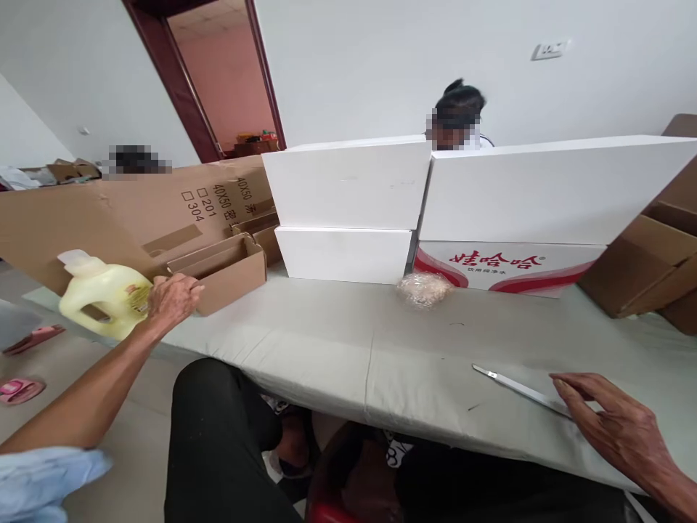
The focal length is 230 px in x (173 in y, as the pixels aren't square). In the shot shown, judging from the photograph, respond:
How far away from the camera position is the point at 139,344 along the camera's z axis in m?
0.305

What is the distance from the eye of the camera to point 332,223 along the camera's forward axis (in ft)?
1.873

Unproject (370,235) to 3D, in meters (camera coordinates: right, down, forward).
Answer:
(0.052, -0.084, 0.573)

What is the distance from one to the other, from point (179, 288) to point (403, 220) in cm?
49.4

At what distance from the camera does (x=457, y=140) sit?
106.7 centimetres

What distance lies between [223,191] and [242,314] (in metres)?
0.500

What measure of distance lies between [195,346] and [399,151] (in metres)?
0.695

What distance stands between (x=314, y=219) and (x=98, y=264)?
1.573 feet

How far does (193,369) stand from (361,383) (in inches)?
13.67

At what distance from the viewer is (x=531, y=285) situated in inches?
24.29

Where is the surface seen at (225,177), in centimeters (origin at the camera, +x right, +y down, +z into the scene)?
(-37.5, -33.7, 66.1)

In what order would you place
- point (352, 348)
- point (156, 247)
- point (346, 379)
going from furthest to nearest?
point (156, 247) > point (352, 348) > point (346, 379)

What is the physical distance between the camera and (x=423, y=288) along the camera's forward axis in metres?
0.583

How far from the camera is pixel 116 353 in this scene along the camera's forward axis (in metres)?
0.292

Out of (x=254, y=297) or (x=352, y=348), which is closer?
(x=352, y=348)

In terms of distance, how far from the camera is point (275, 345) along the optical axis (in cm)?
49.3

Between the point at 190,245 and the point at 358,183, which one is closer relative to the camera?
the point at 358,183

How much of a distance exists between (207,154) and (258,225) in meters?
1.816

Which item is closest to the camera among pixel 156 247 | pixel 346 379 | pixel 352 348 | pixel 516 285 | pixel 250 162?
pixel 346 379

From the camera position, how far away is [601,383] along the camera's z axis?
0.345m

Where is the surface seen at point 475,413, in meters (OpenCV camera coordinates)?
(0.199, 0.320, 0.385)

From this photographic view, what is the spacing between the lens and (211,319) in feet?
1.796

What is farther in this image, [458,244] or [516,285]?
[516,285]
